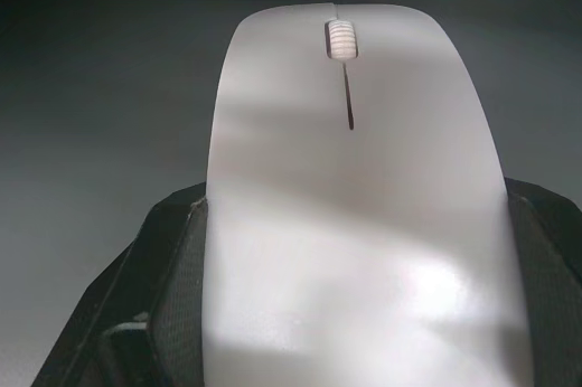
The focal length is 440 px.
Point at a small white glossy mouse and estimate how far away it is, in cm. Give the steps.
Pixel: (364, 296)
Edge pixels: (209, 210), (506, 210)
Size in the image = 506 - 209 = 297 px
True size ≈ 5.5 cm
Distance from the camera = focal length · true size / size in the image = 440 · 5.5 / 297 = 8.1 cm
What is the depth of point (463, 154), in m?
0.086
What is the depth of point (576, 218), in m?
0.072
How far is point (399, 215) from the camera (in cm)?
8.0
